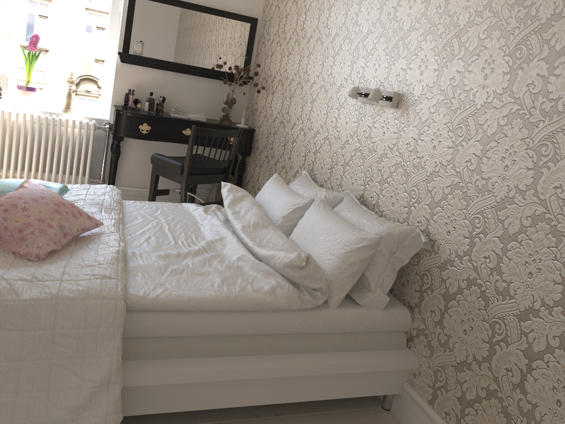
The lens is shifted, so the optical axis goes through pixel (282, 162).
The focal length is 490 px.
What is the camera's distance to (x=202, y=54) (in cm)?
408

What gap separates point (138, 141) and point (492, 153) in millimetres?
3080

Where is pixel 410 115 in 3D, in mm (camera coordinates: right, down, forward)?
(548, -203, 2090)

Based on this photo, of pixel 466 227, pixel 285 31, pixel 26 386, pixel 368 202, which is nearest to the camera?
pixel 26 386

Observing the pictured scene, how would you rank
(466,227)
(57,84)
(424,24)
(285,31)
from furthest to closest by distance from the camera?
(57,84), (285,31), (424,24), (466,227)

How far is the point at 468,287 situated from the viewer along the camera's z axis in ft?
5.50

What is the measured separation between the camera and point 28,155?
3.64 metres

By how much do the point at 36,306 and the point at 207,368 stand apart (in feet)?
1.82

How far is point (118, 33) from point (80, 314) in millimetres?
3182

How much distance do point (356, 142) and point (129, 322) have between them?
1421 millimetres

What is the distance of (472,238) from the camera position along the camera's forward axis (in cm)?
168

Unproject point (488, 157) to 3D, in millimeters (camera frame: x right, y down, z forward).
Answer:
(701, -18, 1660)

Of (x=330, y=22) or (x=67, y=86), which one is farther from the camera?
(x=67, y=86)

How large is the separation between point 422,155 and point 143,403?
1359 millimetres

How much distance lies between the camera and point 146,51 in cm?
392

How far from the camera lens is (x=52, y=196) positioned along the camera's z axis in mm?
1779

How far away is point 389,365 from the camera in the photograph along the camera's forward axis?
1817 millimetres

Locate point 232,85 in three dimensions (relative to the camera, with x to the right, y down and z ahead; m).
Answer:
(-0.42, -0.65, 4.13)

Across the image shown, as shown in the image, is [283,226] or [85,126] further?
[85,126]

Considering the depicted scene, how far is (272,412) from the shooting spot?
1837mm

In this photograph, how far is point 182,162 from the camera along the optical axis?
3285 mm

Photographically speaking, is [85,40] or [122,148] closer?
[85,40]

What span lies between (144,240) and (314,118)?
137cm
